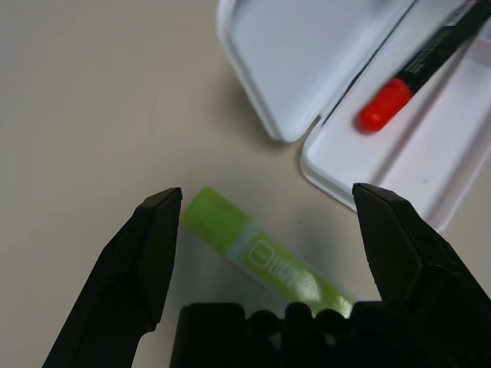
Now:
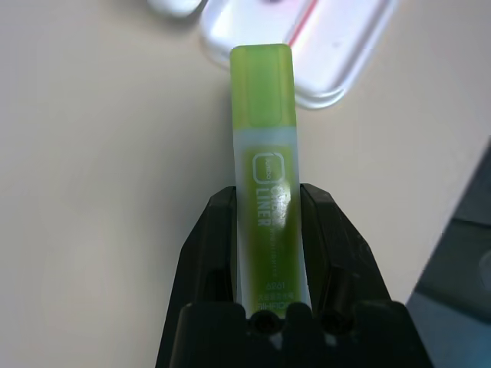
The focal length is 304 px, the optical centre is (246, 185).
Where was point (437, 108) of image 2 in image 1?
out of view
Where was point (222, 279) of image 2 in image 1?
on the gripper
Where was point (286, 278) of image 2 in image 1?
out of view
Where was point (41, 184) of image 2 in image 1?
hidden
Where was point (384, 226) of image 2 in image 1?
out of view
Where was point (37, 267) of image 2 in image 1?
out of view
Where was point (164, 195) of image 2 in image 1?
hidden
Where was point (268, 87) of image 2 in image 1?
hidden
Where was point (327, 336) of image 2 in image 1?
on the gripper
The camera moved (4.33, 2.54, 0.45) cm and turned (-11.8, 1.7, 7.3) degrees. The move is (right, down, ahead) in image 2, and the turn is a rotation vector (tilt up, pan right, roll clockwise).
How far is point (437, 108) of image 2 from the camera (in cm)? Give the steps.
In image 1: out of view, so can't triangulate
Depth by eye: about 15.7 cm
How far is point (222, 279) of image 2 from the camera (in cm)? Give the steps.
In image 1: it moves with the camera, so can't triangulate
Depth by eye: about 7.8 cm
